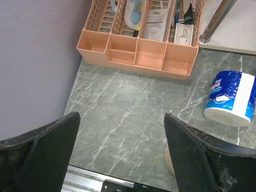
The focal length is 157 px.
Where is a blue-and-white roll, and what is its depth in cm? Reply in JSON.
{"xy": [232, 98], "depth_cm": 35.5}
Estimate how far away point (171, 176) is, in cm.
41.4
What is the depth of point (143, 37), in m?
0.512
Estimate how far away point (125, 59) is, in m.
0.491
